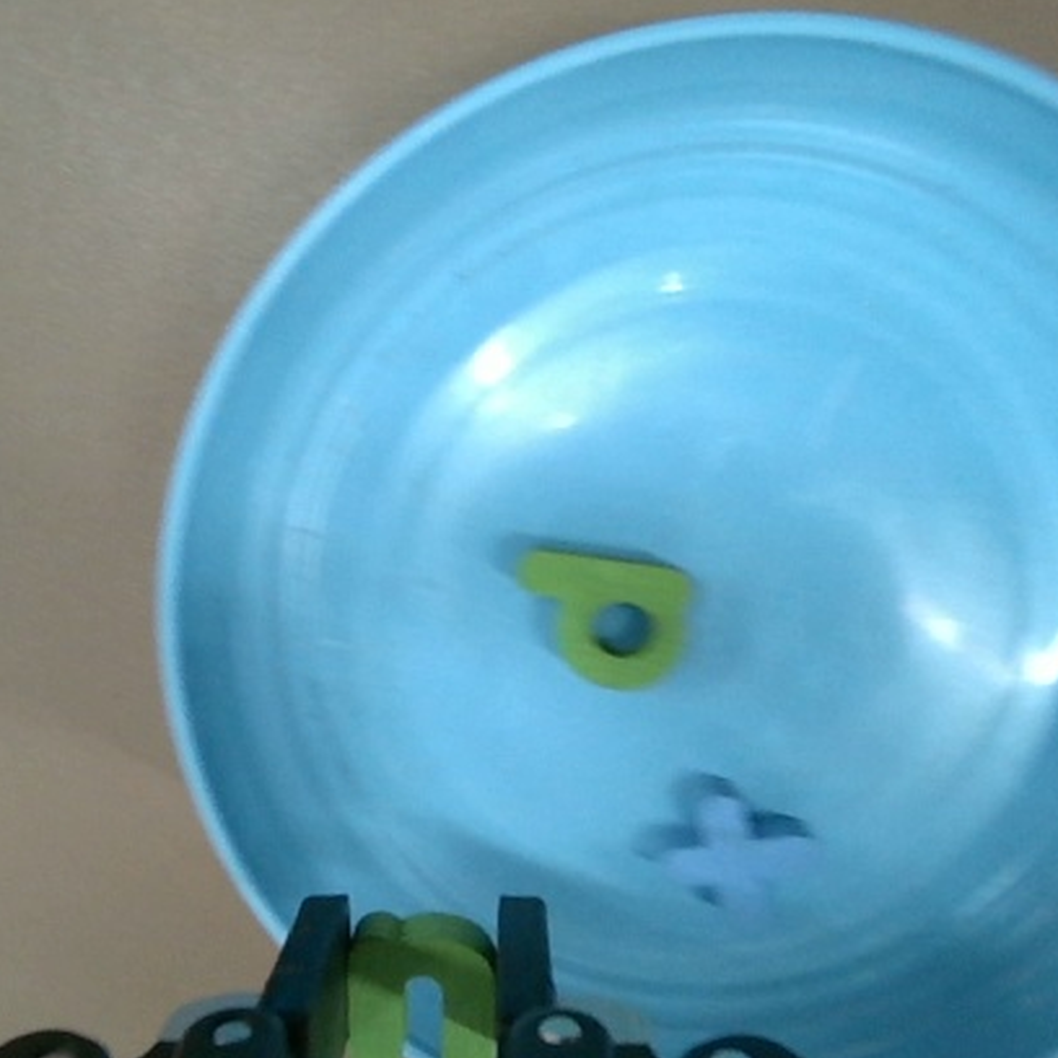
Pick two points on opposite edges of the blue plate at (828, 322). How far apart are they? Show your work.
Real size ≈ 18.0 cm
Opposite edges: (631, 1008), (909, 30)
Size in pixels = √((909 − 631)² + (1008 − 30)²) = 1017 px
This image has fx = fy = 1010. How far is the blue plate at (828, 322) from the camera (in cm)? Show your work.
Distance = focal length × real size ÷ size in pixels = 1010 × 18.0 ÷ 1017 = 17.9 cm
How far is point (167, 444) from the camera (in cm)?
19.6
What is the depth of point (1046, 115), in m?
0.150
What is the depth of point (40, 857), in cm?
21.7
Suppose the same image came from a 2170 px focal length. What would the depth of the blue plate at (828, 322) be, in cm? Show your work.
Distance = focal length × real size ÷ size in pixels = 2170 × 18.0 ÷ 1017 = 38.4 cm
